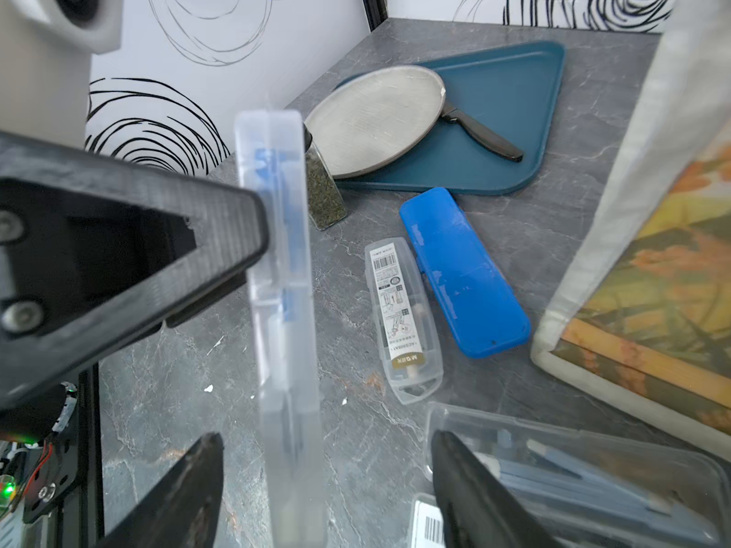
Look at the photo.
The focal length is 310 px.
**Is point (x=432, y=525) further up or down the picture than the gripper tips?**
Down.

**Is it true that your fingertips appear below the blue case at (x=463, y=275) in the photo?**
Yes.

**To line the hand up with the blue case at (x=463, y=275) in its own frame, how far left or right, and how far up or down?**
10.8 cm to the right, 2.5 cm down.

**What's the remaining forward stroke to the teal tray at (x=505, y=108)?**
Roughly 31.7 cm.

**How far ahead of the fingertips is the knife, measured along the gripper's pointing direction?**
Roughly 28.6 cm.

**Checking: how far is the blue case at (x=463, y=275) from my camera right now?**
Roughly 24.8 cm.

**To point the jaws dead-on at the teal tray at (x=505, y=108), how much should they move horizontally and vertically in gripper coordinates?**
19.4 cm to the right, 8.8 cm up.

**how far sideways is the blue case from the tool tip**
10.8 cm to the right.

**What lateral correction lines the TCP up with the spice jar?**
0.7 cm to the left.

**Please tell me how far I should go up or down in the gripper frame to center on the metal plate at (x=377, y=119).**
7.6 cm up.

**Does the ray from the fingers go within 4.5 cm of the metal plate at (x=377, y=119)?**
No.

